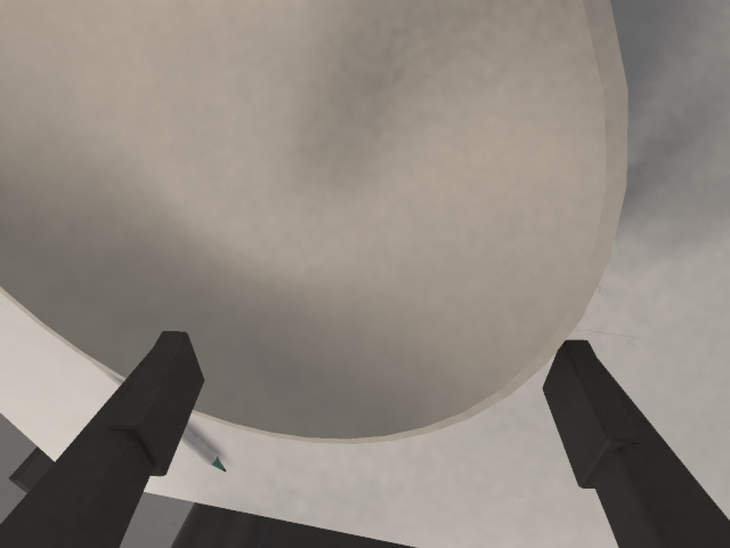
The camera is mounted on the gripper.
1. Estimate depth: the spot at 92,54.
The camera is 11.3 cm from the spot at 92,54.
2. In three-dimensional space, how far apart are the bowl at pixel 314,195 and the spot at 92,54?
I'd say 6.9 cm.
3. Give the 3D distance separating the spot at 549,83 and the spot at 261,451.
Approximately 24.3 cm.
